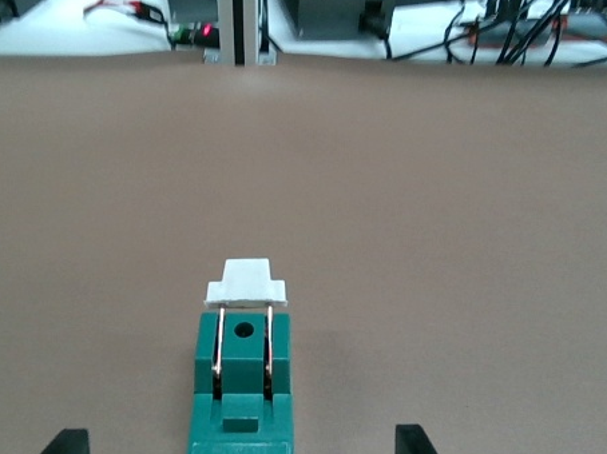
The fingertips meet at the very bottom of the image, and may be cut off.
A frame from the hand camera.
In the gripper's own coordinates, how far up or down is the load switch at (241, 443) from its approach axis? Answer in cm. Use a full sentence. The TCP, moving up or down in gripper coordinates to center on the load switch at (241, 443), needs to go 2.1 centimetres down.
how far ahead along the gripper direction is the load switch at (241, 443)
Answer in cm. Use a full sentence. The fingertips would come level with the load switch at (241, 443) after a forward move of 3.8 centimetres.
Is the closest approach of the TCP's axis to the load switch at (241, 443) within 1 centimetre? No.
